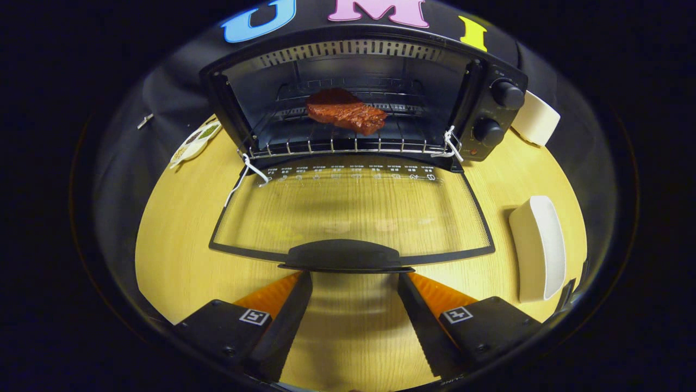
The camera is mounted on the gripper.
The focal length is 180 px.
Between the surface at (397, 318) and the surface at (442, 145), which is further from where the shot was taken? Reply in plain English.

The surface at (442, 145) is the more distant one.

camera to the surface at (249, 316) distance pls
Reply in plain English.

Maybe 6.0 centimeters.

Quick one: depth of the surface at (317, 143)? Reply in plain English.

17.4 centimeters from the camera.

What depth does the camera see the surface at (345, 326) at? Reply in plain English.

Estimated at 11.5 centimeters.

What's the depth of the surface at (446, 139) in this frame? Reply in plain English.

15.5 centimeters.

